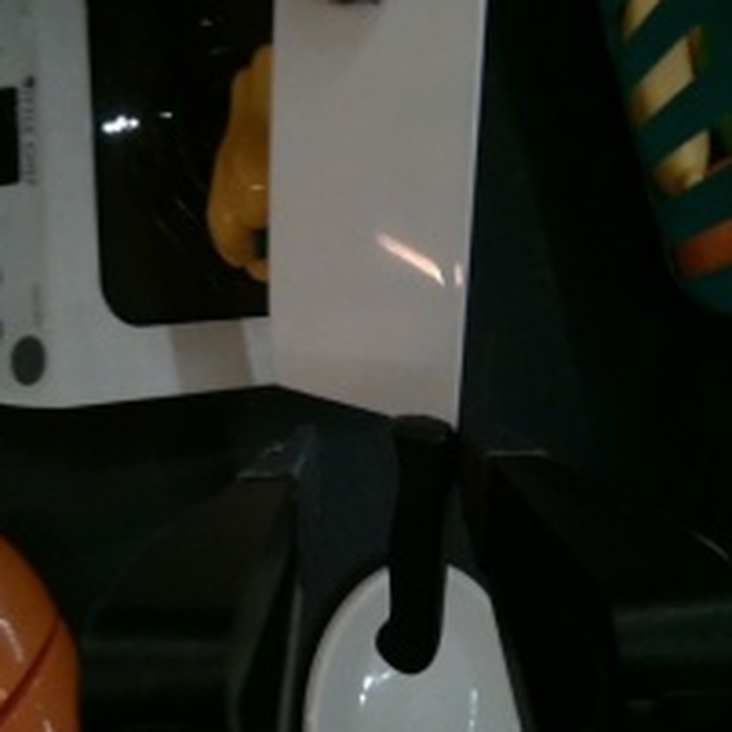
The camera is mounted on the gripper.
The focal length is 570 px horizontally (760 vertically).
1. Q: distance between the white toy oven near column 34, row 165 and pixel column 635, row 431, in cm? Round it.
32 centimeters
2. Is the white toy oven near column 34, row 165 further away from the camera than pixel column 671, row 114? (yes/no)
No
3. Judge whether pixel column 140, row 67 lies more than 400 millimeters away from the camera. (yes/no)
No
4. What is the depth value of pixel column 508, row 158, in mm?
326 millimeters
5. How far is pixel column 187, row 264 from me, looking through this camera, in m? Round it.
0.24 meters
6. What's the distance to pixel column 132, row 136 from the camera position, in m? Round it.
0.24 meters
